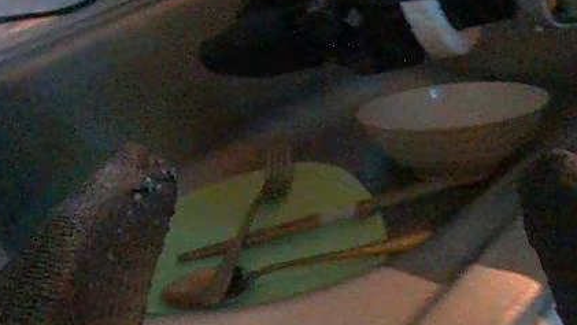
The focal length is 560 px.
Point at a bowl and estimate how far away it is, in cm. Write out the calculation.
Location: (452, 132)
Opposite edges: (379, 142), (538, 124)
Size in pixels = sqrt((538 - 379)^2 + (142 - 124)^2) = 160 px
Real size: about 12.6 cm
Distance from the camera = focal length * real size / size in pixels = 560 * 12.6 / 160 = 44.1 cm
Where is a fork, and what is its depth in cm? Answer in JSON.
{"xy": [280, 166], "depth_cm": 51.3}
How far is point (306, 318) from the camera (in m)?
0.147
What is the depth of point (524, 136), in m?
0.429
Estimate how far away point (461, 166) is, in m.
0.441
